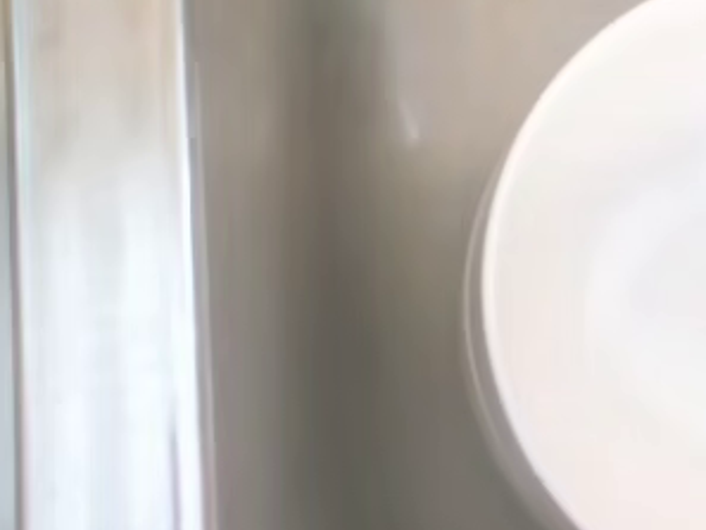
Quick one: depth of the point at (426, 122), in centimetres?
44.1 centimetres
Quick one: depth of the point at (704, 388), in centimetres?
32.0 centimetres
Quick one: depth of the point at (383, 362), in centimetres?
43.1 centimetres
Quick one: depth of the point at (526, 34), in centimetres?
44.1 centimetres
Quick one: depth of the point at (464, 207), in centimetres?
43.9 centimetres
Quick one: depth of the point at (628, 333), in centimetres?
32.1 centimetres
